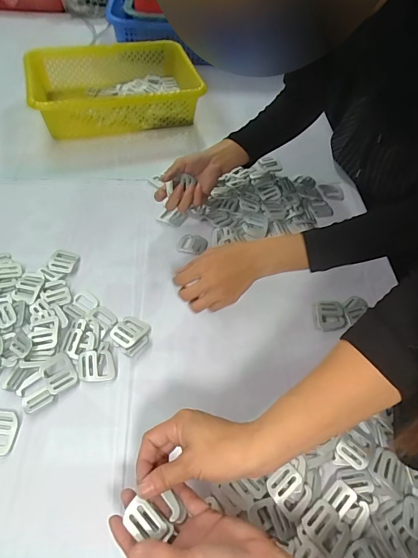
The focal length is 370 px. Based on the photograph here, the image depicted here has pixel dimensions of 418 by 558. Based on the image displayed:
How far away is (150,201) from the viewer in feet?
2.24

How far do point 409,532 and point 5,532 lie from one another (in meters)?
0.41

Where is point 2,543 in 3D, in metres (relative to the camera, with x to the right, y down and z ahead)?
(-0.206, 0.265, 0.373)

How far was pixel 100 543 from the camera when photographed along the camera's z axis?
38.0 cm

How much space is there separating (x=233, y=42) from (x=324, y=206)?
50.7 cm

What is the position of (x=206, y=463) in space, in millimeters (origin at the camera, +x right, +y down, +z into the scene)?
(-2, 153, 311)

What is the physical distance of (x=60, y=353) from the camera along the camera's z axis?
48.7cm

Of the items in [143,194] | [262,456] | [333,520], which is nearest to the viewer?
[262,456]

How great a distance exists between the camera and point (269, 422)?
0.32m

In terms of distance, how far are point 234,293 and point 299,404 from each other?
0.20 meters

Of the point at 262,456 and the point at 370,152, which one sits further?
the point at 370,152

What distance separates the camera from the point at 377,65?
650 mm

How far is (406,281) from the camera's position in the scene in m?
0.33

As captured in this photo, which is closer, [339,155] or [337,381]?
[337,381]

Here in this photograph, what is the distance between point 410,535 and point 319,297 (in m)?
0.32

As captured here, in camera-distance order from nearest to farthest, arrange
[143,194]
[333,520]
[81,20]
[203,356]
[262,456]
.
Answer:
[262,456] < [333,520] < [203,356] < [143,194] < [81,20]

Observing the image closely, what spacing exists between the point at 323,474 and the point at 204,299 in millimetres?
245

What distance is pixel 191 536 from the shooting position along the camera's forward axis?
12.45 inches

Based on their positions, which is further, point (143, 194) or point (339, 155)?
point (339, 155)

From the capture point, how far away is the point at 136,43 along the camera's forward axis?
2.998 feet

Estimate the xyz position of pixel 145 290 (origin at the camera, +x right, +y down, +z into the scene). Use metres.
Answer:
(-0.098, 0.018, 0.579)

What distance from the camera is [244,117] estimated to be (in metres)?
0.92

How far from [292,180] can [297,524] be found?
1.962 feet
